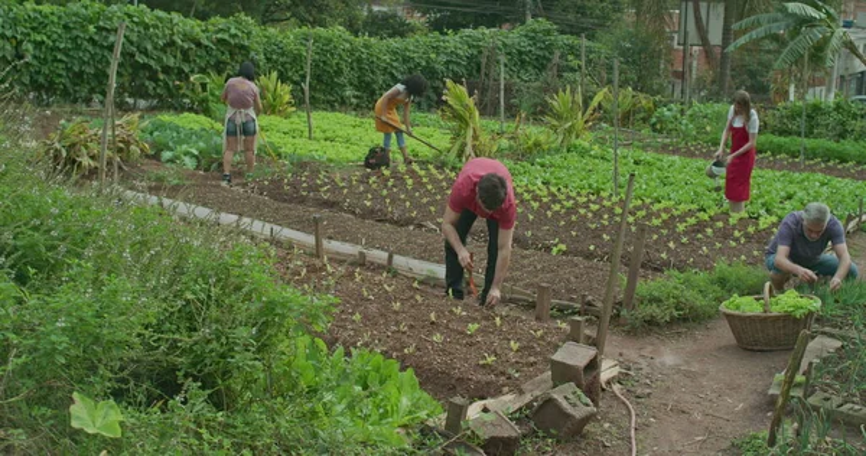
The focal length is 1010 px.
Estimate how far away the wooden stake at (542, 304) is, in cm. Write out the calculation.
Opposite edges: (544, 283), (541, 321)
Real size ≈ 27.3 cm
Size in the image = √((544 − 541)² + (321 − 283)²) = 38 px
Distance from the camera = focal length × real size ÷ size in the image = 1010 × 27.3 ÷ 38 = 725.6 cm
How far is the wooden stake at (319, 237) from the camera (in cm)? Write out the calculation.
Opposite edges: (317, 214), (319, 259)
Real size ≈ 37.7 cm
Size in the image = √((319 − 317)² + (259 − 214)²) = 45 px
Distance from the camera = focal length × real size ÷ size in the image = 1010 × 37.7 ÷ 45 = 846.2 cm
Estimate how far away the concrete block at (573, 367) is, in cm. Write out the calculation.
Opposite edges: (549, 362), (597, 362)
Real size ≈ 27.9 cm
Size in the image = 597 − 549 = 48 px
Distance from the camera = focal length × real size ÷ size in the image = 1010 × 27.9 ÷ 48 = 587.1 cm
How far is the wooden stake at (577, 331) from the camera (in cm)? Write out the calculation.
Opposite edges: (577, 316), (575, 342)
Real size ≈ 16.1 cm
Size in the image = √((577 − 575)² + (342 − 316)²) = 26 px
Distance from the camera = focal length × real size ÷ size in the image = 1010 × 16.1 ÷ 26 = 625.4 cm
